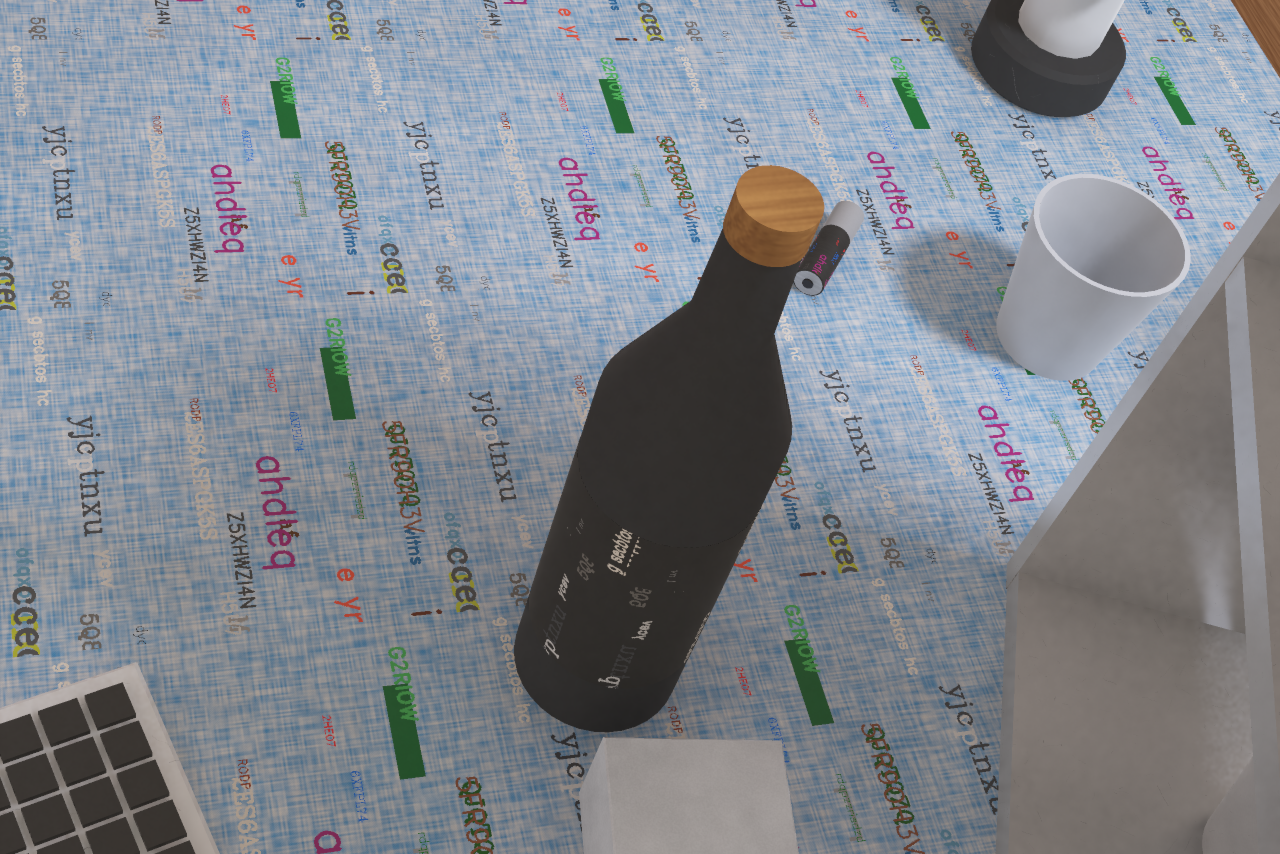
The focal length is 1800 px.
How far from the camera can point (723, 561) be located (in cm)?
70.7

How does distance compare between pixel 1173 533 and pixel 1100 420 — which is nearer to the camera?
pixel 1173 533

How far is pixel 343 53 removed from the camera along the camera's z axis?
40.38 inches

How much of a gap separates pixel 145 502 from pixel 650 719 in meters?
0.249

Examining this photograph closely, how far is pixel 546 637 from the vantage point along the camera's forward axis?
766 mm

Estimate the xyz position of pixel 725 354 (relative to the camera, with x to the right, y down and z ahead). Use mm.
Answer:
(30, -25, 628)

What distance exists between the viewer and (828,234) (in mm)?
998

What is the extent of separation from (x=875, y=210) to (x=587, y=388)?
23.3cm

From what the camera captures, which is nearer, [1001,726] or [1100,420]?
[1001,726]

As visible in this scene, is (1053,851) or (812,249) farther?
(812,249)

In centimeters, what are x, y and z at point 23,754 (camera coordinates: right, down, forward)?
(-24.5, 13.0, 71.8)

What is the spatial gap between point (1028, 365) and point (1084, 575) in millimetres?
154

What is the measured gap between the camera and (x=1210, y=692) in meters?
0.868

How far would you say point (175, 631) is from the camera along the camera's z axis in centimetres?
78.3

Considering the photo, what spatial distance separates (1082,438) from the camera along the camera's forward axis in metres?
0.972

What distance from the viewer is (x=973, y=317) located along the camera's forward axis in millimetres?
1009

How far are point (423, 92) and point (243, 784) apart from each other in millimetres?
436
